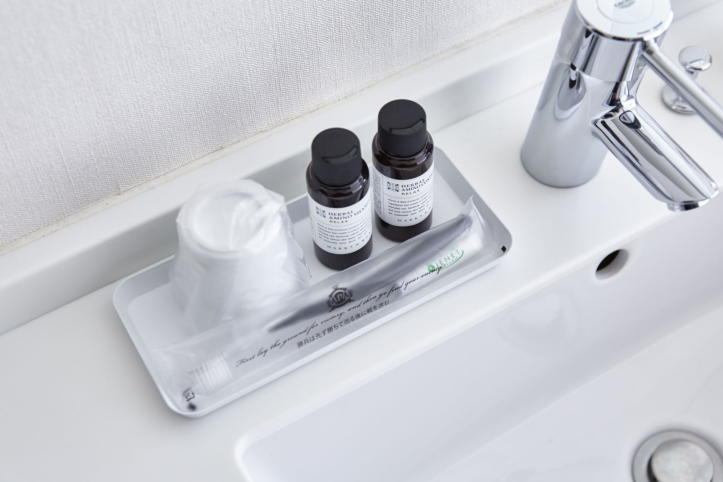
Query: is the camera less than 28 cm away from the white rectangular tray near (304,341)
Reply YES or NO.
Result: NO
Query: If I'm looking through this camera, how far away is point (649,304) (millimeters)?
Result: 613
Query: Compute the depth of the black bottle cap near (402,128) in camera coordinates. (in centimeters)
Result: 46.7
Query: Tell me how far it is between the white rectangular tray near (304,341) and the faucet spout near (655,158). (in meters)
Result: 0.204
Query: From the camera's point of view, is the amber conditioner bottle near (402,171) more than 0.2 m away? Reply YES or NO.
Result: YES
